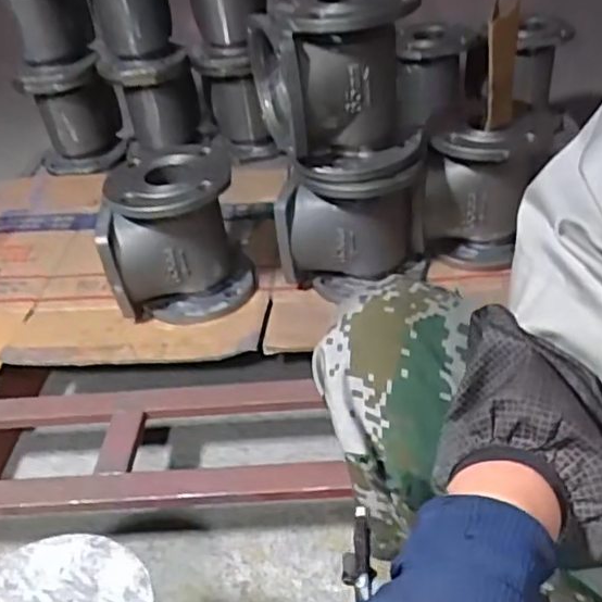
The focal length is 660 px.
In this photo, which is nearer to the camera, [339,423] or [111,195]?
[339,423]

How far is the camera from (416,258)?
102.3 cm

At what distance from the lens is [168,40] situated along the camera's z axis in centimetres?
130.8

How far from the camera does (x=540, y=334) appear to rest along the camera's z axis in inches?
13.22

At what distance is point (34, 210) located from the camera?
49.23 inches

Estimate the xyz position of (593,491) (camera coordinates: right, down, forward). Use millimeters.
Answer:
(130, 85, 289)

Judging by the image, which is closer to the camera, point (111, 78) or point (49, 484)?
point (49, 484)

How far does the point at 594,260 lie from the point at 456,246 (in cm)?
71.8

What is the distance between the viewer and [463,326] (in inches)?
17.35

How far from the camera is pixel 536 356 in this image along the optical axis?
1.037ft

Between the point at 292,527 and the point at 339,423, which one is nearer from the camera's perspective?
the point at 339,423

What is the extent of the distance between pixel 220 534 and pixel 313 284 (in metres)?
0.385

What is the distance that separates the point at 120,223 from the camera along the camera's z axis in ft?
2.932

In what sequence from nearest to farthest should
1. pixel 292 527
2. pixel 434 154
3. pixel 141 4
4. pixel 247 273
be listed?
pixel 292 527
pixel 434 154
pixel 247 273
pixel 141 4

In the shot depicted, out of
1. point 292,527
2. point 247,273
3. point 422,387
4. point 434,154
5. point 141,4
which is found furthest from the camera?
point 141,4

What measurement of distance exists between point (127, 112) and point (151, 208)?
627 mm

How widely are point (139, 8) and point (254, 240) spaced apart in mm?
453

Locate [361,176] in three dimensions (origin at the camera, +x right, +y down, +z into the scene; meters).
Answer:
(0.076, -0.157, 0.838)

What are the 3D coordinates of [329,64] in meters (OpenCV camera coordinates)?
(0.033, -0.267, 0.754)

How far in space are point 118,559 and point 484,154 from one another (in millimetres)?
644

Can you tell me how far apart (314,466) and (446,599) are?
51.3 centimetres

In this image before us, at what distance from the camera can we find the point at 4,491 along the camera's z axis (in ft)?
2.486

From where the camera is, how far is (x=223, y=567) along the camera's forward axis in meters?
0.803
